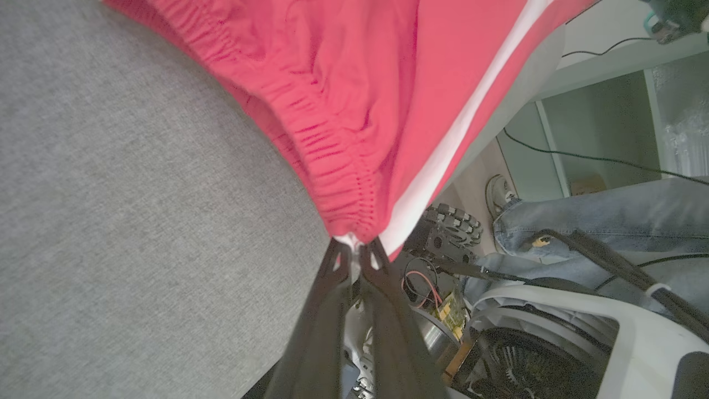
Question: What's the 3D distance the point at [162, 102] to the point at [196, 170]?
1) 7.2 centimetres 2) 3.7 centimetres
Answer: 2

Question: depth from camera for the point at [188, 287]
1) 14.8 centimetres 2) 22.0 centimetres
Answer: 1

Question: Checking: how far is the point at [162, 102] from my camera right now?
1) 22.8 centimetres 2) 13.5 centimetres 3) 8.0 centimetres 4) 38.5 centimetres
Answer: 2

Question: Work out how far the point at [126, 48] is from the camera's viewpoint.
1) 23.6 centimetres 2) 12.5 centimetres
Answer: 2

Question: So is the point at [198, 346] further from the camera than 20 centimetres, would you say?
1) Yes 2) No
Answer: 2

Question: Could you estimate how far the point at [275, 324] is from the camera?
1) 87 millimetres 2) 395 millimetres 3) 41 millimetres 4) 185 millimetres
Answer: 4

